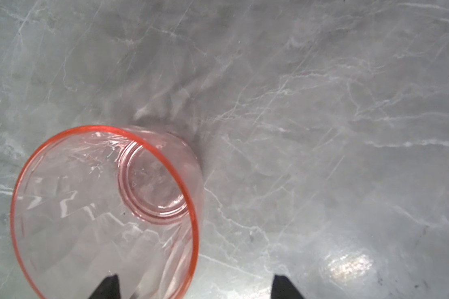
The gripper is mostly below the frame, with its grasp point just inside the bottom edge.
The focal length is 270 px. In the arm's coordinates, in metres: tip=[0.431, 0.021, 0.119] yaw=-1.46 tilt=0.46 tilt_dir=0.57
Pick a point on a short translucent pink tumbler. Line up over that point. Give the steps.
Short translucent pink tumbler: at (106, 204)
Where the gripper would land: (220, 200)
Offset right in the picture ≈ -0.087 m
Offset up in the picture ≈ -0.007 m
Picture right, in the arm's axes = (cos(yaw), sin(yaw)) = (cos(-1.46), sin(-1.46)) = (0.111, -0.994)
Picture up, in the arm's axes = (-sin(yaw), cos(yaw)) = (0.994, 0.111)
Move = offset right · picture right + offset up · picture up = -0.087 · (0.111, -0.994) + (-0.007) · (0.994, 0.111) = (-0.017, 0.086) m
New position = tip + move = (0.431, 0.021) + (-0.017, 0.086) = (0.414, 0.107) m
Distance to move = √((-0.017)² + 0.086²) = 0.088 m
Already lined up (within 0.02 m)? 0.088 ≥ 0.02, so no
